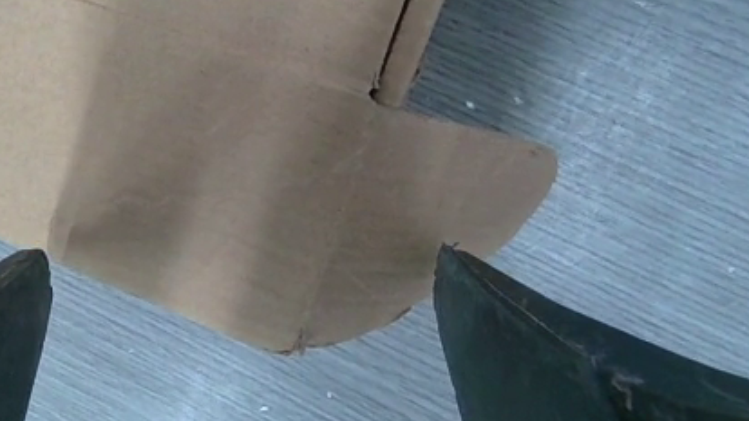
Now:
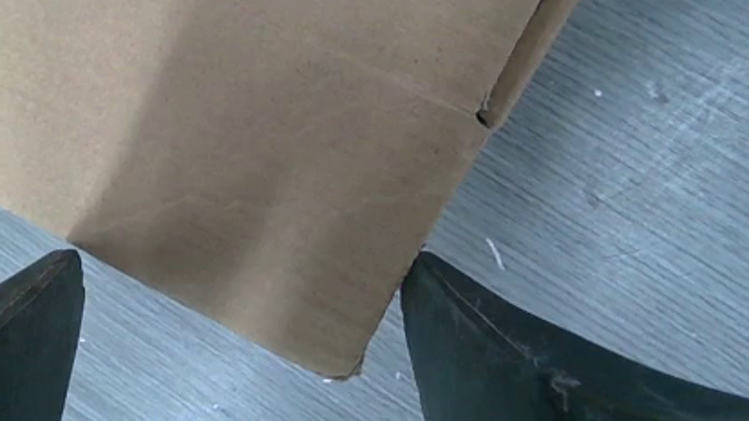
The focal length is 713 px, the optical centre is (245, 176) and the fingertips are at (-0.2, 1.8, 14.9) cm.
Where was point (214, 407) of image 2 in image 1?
out of view
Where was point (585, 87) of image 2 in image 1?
[456, 100]
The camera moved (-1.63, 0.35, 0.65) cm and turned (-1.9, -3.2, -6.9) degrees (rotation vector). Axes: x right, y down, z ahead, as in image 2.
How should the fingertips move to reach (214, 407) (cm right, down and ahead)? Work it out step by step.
In image 1: out of view, so can't triangulate
Depth by eye ≈ 25.1 cm
Right of the camera = (x - centre x) · depth / focal length = (214 - 245) · 25.1 / 713 = -1.1 cm
Down from the camera = (y - centre y) · depth / focal length = (407 - 176) · 25.1 / 713 = 8.1 cm
From the fingertips = (right, down, depth) - fingertips = (-1.1, 8.1, 25.1) - (-0.2, 1.8, 14.9) = (-0.9, 6.3, 10.2) cm
If I closed now, would that point be between the fingertips? no
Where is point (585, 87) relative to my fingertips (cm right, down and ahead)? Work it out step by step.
In image 1: (456, 100)
Lens distortion: small
With the camera's turn undone = (456, 100) rotated by (1.9, 3.2, 6.9) degrees = (510, 103)
Shift in x = 510 - 585 = -75 px
Pixels from centre = 510 - 245 = 265 px
Depth = (focal length · move right - pixels from centre · move ahead) / shift = (713 · (-1.63) - 265 · 0.65) / (-75) = (-1162.19 - 172.25) / (-75) = -1334.44 / (-75) = 17.8 cm
Right of the camera = (x - centre x) · depth / focal length = (585 - 245) · 17.8 / 713 = 8.5 cm
Down from the camera = (y - centre y) · depth / focal length = (87 - 176) · 17.8 / 713 = -2.2 cm
From the fingertips = (right, down, depth) - fingertips = (8.5, -2.2, 17.8) - (-0.2, 1.8, 14.9) = (8.7, -4.0, 2.9) cm
If I closed now, would that point be between the fingertips? no
